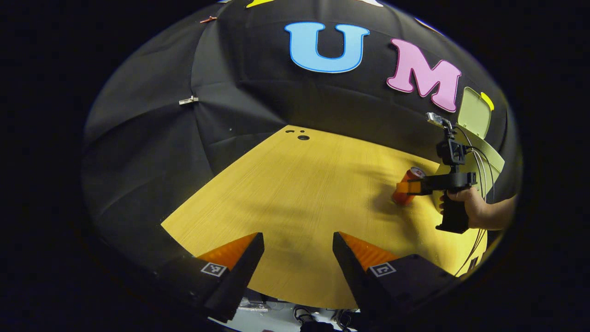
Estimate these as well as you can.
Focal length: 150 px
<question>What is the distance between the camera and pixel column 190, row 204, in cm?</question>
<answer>29.7 cm</answer>
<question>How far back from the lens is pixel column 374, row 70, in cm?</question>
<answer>37.6 cm</answer>
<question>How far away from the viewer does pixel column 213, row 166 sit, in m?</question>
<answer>0.749 m</answer>
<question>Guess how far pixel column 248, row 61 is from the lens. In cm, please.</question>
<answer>49.1 cm</answer>
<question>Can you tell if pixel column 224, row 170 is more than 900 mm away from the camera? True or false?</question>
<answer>false</answer>
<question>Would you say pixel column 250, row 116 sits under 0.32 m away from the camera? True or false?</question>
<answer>false</answer>
